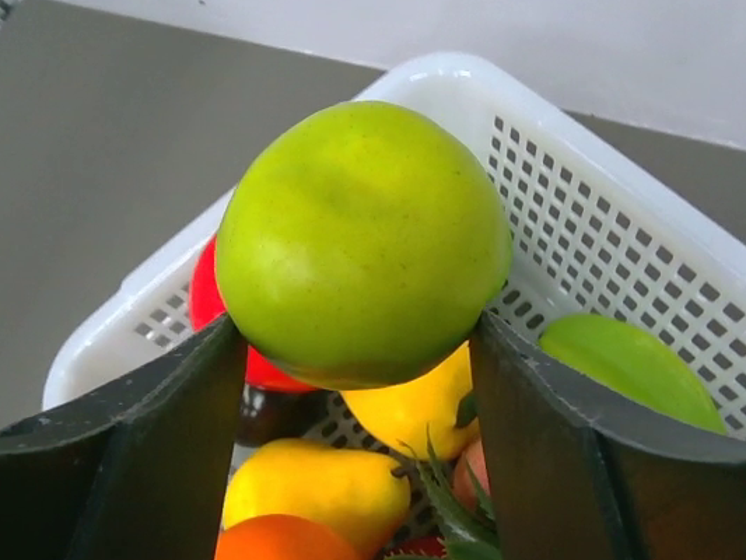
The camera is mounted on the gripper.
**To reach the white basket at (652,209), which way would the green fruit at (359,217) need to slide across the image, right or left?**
right

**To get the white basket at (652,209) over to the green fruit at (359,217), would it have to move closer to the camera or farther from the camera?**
closer

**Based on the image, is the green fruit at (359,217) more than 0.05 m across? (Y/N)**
Y

